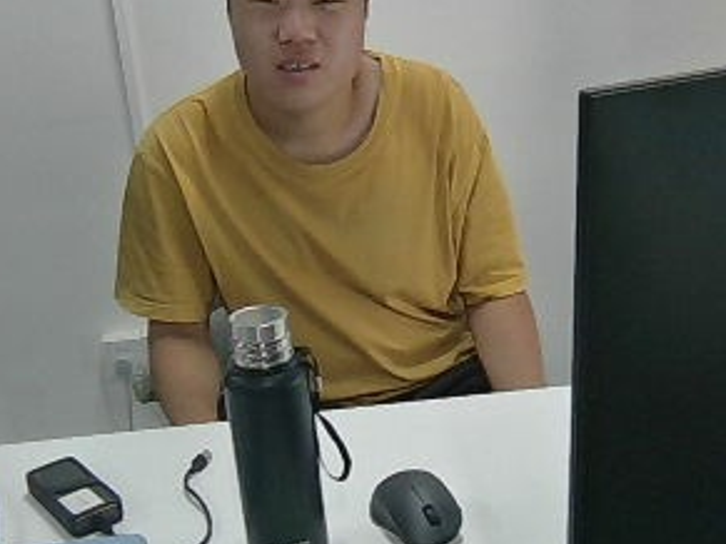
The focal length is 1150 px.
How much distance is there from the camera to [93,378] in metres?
2.56

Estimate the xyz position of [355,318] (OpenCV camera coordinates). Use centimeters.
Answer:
(-1.0, 6.4, 158.0)

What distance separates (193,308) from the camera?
1.58 m

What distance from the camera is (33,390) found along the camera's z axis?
8.406 ft

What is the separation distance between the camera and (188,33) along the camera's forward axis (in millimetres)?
2331

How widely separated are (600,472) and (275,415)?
14.45 inches

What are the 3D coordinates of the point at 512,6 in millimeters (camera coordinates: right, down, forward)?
(299, -529, 2331)

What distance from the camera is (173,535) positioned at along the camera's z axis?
3.425 feet

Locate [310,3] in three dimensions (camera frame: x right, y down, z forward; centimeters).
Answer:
(-6.1, -31.0, 135.5)

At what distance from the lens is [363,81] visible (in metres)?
1.51

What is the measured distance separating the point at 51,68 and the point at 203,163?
0.95 meters

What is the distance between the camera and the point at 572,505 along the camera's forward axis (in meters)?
0.63

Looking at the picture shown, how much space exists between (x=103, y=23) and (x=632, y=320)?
191.7 centimetres

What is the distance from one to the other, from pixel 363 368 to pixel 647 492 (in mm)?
990

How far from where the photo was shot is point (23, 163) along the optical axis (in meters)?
2.40

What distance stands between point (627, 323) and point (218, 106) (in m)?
1.02

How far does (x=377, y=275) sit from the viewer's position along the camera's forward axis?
1.56 meters
